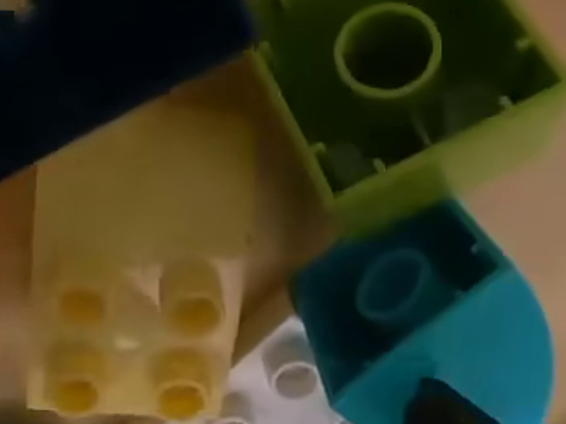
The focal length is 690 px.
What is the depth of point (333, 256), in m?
0.117
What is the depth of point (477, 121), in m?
0.084
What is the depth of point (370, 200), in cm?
9.0
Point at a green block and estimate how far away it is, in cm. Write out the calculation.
Location: (412, 84)
Edge pixels: (287, 122), (517, 7)
Apparent span = √((517 − 287)² + (122 − 7)²) = 257 px
True span ≈ 3.2 cm
Depth = focal length × true span ÷ apparent span = 690 × 3.2 ÷ 257 = 8.6 cm
